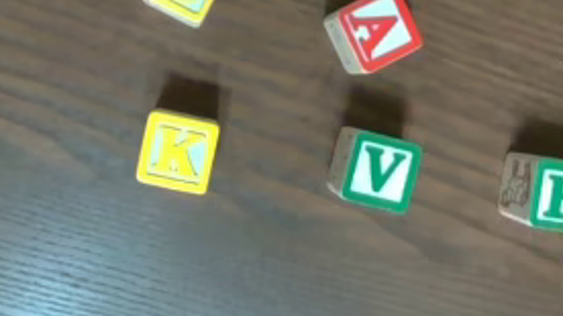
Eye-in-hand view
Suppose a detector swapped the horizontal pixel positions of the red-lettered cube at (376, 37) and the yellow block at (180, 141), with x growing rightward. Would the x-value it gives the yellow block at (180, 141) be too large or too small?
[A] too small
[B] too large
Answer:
[B] too large
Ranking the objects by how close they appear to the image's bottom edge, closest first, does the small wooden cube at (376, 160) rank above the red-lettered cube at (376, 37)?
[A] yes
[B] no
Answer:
[A] yes
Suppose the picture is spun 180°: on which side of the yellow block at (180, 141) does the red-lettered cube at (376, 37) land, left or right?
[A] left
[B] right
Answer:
[A] left
